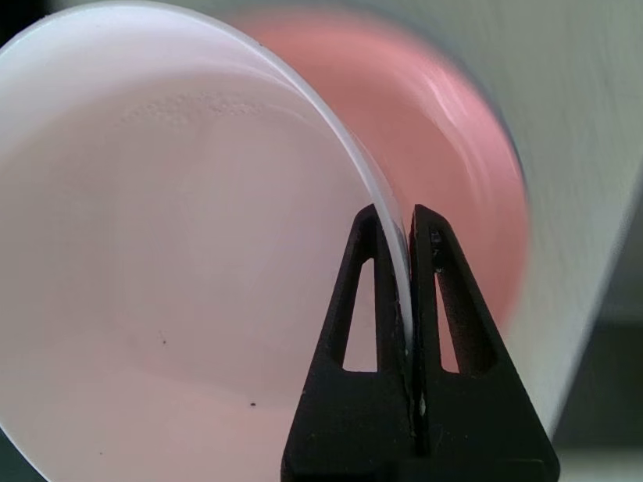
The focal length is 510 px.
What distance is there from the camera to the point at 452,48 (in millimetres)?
234

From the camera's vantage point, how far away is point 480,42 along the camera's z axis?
0.236 metres

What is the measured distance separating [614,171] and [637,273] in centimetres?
35.7

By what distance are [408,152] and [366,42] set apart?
5.4cm

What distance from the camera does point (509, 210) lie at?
249 mm

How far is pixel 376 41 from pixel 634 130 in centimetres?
15.3

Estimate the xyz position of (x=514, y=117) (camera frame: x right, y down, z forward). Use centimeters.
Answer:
(9.7, -6.2, 25.0)

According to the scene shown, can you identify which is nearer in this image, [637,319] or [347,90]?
[347,90]

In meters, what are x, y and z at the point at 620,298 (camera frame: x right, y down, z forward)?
(0.343, 0.065, 0.560)

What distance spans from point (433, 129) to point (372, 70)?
4.0cm

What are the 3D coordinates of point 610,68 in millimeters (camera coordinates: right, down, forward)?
(148, -88, 251)

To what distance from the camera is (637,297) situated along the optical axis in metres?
0.563

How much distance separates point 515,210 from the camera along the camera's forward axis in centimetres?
25.0

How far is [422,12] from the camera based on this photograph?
0.227 meters

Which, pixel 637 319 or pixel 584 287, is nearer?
pixel 584 287

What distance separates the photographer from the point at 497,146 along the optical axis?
9.32 inches

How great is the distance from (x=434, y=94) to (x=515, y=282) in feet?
0.356

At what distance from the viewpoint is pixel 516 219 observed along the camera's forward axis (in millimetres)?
251

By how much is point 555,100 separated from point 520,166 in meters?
0.037

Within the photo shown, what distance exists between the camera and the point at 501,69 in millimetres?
241
